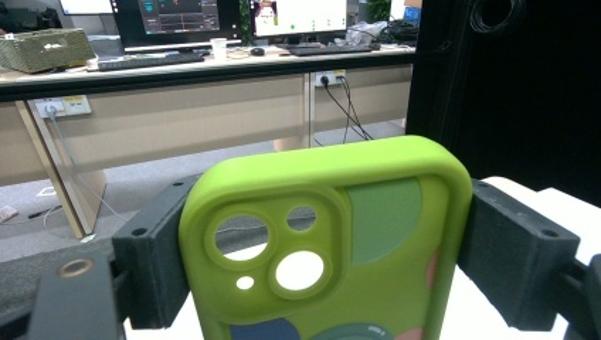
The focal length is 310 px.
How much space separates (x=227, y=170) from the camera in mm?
75

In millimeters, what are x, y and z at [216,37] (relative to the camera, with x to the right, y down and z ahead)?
(-449, -724, 1666)

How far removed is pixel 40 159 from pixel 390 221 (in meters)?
1.614

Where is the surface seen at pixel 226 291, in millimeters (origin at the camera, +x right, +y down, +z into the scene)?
(-19, 32, 81)

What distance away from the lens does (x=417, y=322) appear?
9.6 cm

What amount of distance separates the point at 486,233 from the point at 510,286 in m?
0.013

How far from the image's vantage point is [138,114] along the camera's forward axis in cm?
136.1

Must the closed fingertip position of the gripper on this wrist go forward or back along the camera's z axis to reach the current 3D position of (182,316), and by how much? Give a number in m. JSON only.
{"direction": "forward", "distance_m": 0.218}

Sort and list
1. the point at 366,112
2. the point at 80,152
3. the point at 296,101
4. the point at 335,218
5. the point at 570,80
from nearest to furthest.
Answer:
the point at 335,218 → the point at 570,80 → the point at 80,152 → the point at 296,101 → the point at 366,112

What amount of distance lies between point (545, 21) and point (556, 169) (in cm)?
50.7

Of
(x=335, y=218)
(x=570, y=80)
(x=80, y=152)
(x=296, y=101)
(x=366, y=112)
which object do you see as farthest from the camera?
(x=366, y=112)

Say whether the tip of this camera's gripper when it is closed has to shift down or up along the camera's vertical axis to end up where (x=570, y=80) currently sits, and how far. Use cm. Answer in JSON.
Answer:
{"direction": "up", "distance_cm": 30.0}

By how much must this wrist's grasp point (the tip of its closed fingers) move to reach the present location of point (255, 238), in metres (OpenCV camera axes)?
(-0.216, 0.323, 1.365)

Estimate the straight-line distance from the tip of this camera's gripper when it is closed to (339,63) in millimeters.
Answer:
1075

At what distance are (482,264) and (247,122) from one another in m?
1.566

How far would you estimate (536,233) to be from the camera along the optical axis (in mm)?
64

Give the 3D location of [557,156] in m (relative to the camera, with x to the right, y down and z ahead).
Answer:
(0.919, -0.049, 1.078)

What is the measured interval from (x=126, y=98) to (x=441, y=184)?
149.2 cm

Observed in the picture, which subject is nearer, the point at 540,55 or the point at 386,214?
the point at 386,214

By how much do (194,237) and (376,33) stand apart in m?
1.986

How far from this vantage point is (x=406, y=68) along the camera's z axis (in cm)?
177.1

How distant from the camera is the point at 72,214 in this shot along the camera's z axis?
1418 mm

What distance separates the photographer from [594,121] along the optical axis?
3.145 ft

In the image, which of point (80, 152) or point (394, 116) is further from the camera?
point (394, 116)

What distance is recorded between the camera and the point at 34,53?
120.8 cm

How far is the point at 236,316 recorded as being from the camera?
0.083m

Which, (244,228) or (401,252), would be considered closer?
(401,252)
